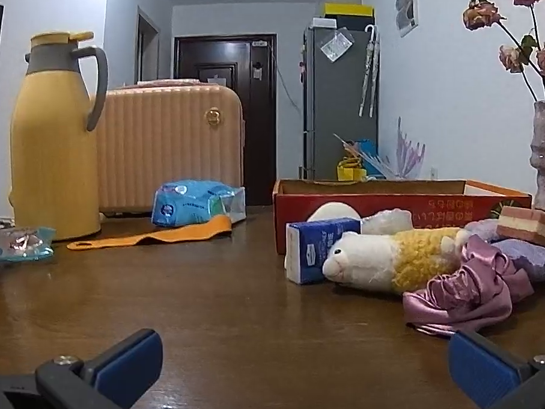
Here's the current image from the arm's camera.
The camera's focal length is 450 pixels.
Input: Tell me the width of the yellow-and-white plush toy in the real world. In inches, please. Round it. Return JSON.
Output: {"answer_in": 2}
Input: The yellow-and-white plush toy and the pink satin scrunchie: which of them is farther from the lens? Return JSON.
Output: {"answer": "yellow-and-white plush toy"}
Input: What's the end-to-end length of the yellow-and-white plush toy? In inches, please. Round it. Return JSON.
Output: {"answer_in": 5}
